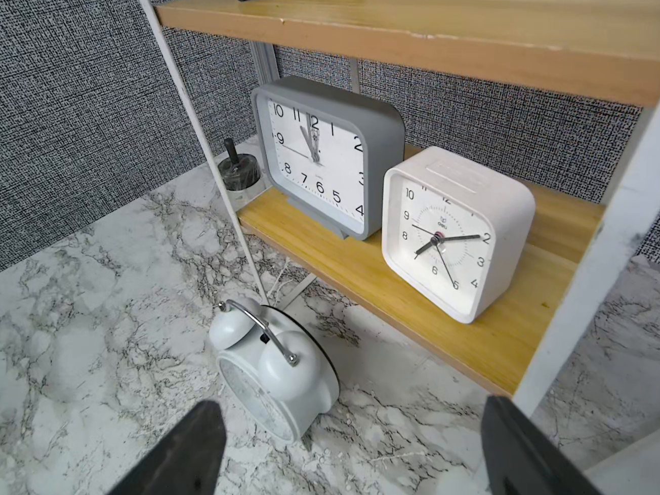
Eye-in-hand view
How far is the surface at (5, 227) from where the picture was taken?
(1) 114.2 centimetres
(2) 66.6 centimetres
2
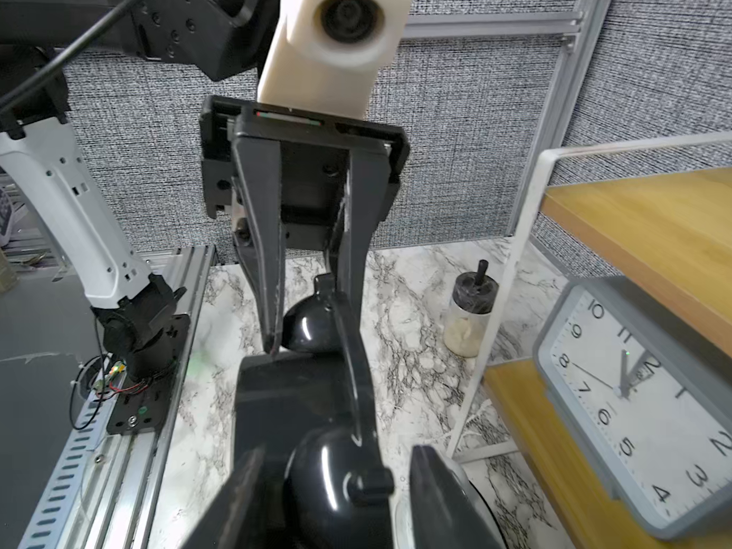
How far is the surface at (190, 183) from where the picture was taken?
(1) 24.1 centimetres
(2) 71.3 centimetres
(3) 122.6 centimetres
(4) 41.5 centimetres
2
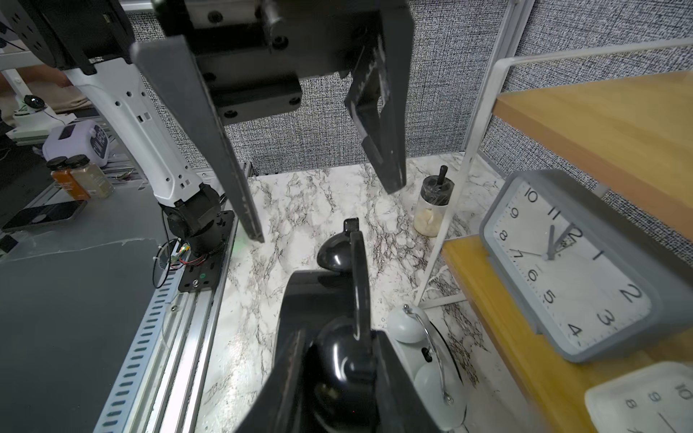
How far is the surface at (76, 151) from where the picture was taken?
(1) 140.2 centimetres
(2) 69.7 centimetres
2
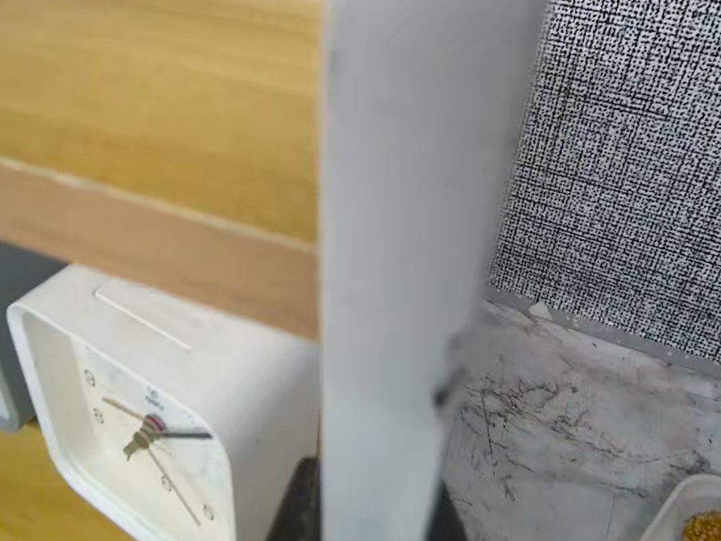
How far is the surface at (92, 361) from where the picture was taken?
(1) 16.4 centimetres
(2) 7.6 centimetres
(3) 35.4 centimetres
1
